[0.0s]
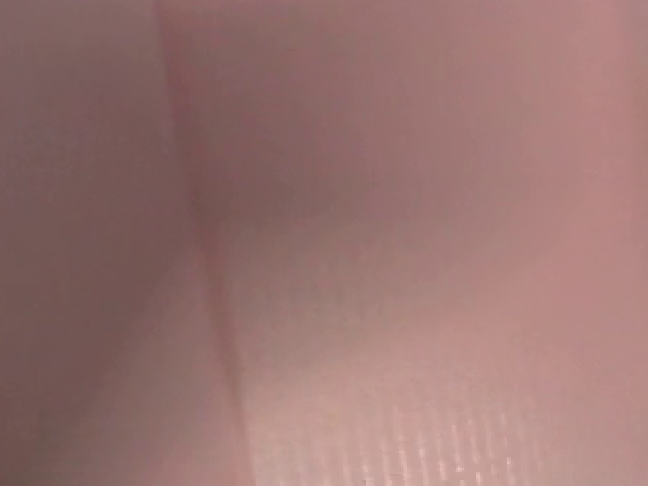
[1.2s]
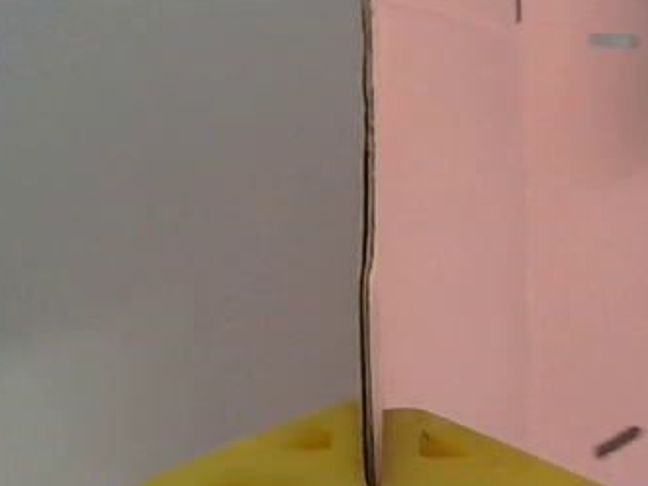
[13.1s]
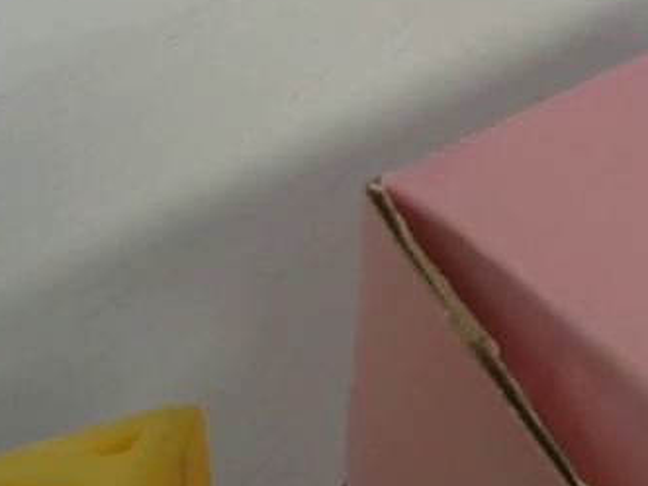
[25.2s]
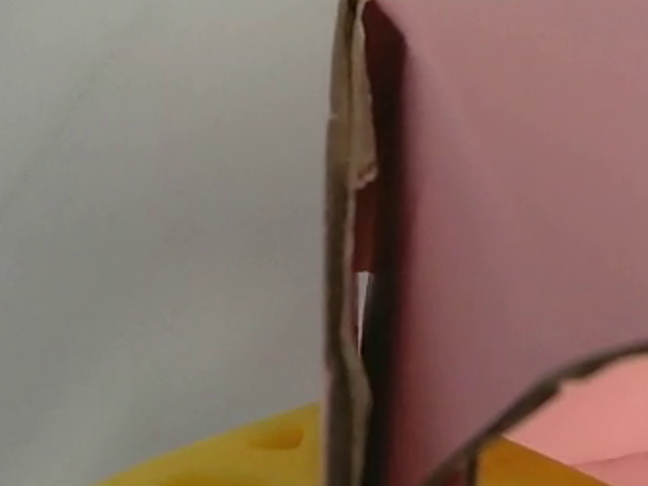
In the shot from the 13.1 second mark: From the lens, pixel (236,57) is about 21.0 centimetres away.
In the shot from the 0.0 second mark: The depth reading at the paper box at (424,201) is 14.3 centimetres.
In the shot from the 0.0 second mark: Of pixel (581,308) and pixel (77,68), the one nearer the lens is pixel (77,68).
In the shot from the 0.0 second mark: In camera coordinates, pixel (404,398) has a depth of 14.3 centimetres.
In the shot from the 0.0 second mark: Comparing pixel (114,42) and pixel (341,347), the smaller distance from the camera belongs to pixel (114,42).
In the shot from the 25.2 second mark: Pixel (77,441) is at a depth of 23.4 centimetres.
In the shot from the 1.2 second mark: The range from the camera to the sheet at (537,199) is 30.6 centimetres.
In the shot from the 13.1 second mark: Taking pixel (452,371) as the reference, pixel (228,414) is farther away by 8.6 centimetres.
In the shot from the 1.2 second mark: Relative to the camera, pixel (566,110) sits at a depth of 33.0 centimetres.
